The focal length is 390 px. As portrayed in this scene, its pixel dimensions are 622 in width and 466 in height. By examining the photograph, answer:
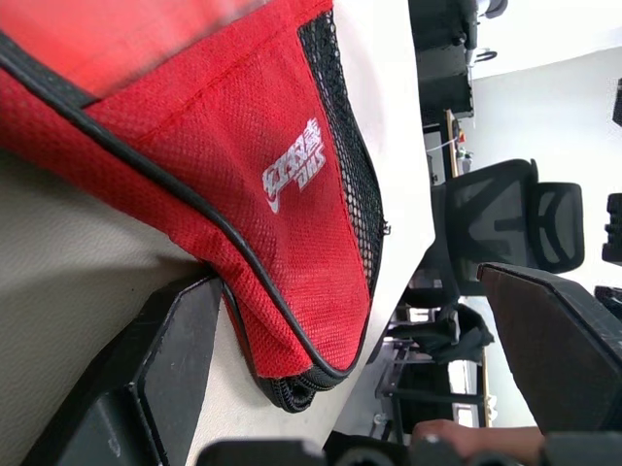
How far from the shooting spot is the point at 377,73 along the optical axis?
1.122ft

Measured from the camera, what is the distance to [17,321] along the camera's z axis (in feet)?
0.222

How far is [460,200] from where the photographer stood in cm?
108.9

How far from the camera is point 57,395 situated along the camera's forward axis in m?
0.073

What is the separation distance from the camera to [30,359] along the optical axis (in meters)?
0.070

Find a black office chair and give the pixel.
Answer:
(505, 223)

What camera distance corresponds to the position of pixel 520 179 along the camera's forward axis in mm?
1037

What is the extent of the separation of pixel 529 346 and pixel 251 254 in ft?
0.213

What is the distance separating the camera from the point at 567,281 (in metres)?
0.078

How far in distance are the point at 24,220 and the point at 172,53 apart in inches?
1.84

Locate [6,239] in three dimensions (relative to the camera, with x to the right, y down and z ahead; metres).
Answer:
(-0.053, 0.001, 0.066)

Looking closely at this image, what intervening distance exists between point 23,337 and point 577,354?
99 millimetres

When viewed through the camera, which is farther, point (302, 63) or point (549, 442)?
point (302, 63)

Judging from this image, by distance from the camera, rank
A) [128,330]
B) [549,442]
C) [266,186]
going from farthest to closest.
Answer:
[266,186]
[128,330]
[549,442]

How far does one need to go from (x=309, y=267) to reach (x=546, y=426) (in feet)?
0.268

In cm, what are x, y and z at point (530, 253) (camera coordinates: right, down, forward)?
(60.4, 5.1, 104.7)

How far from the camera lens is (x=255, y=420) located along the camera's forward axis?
12.7 centimetres

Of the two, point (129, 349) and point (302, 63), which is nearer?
point (129, 349)
